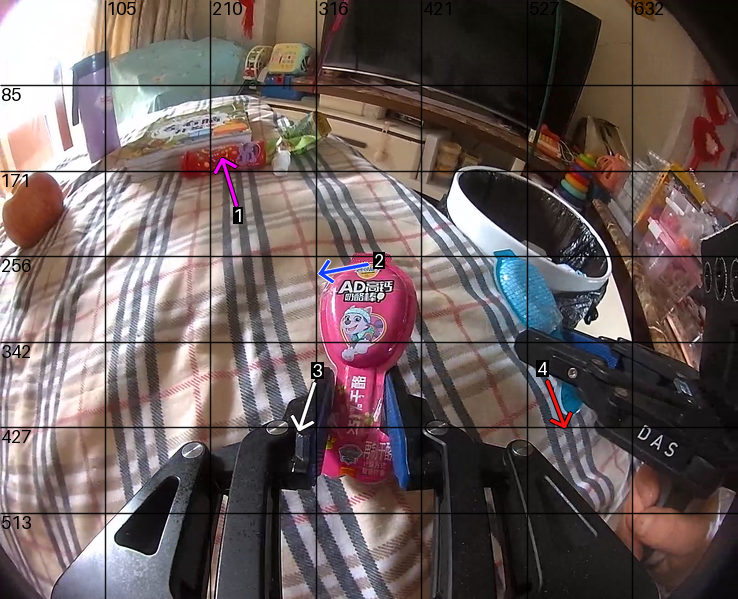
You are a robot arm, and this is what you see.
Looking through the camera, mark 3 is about 79 mm away.
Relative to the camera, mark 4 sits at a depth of 129 mm.
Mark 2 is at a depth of 180 mm.
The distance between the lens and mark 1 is 237 mm.
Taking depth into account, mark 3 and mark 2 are 117 mm apart.
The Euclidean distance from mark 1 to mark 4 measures 361 mm.
